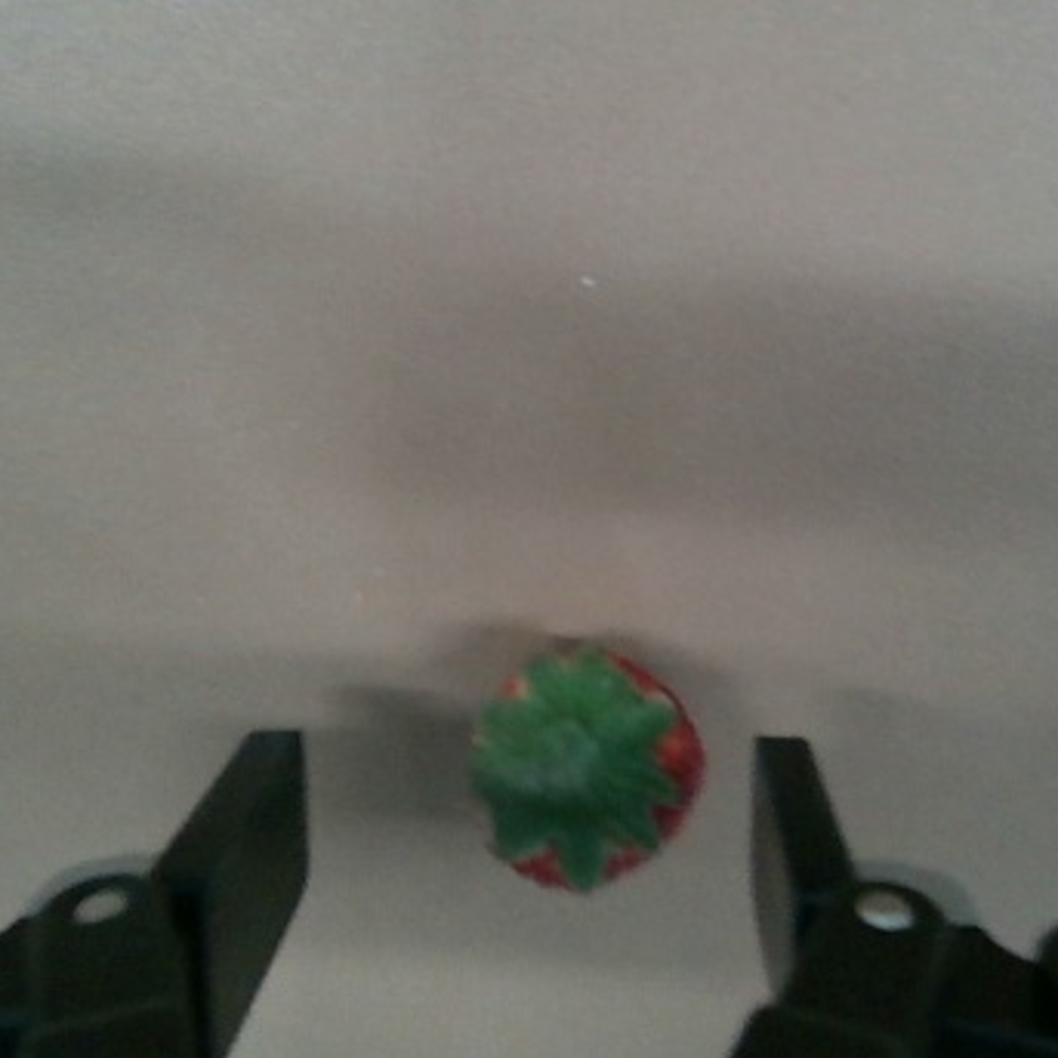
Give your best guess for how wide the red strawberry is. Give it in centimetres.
3.2
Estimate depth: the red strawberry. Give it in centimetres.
15.9
